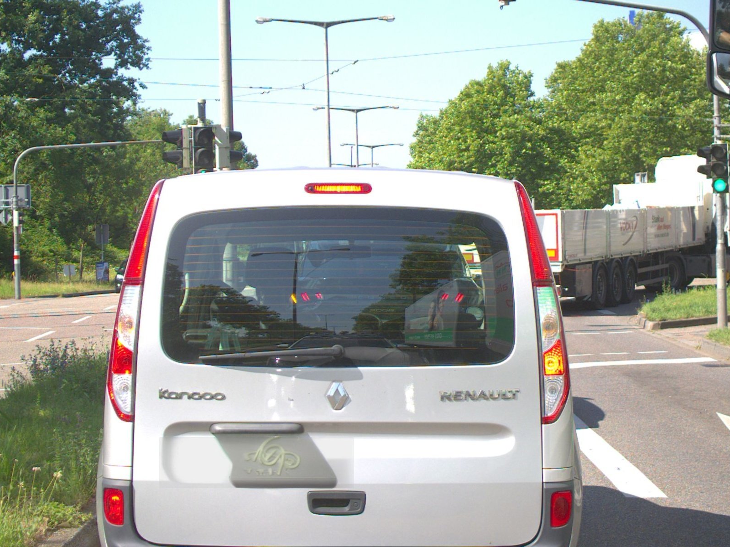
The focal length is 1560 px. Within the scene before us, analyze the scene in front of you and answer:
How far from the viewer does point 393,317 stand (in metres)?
5.31

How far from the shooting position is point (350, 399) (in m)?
5.29

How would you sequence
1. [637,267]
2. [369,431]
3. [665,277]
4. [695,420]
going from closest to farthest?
[369,431], [695,420], [637,267], [665,277]

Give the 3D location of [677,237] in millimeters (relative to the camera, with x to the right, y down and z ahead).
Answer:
(7814, -893, 39127)

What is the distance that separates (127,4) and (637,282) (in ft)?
144

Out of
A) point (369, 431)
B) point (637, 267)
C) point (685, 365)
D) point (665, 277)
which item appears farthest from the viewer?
point (665, 277)

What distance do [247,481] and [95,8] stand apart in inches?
2729

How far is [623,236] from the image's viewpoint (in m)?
34.6

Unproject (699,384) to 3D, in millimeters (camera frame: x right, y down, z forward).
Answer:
(3722, 1232, 17425)

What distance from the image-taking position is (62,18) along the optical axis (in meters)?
70.2

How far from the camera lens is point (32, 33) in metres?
77.3

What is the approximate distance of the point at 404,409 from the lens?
17.4ft

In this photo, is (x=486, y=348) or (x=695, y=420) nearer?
(x=486, y=348)

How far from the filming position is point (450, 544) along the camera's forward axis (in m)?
5.30

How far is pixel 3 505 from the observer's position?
776cm

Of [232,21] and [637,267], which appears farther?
[637,267]

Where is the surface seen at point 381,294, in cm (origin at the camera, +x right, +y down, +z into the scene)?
(5, 7, 526)

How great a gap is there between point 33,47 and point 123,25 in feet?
14.9

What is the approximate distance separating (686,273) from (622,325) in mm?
13665

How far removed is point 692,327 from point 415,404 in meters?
23.1

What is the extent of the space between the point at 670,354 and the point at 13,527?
16430 mm

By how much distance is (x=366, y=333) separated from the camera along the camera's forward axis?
5.94 metres

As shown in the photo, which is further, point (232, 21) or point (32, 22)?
point (32, 22)
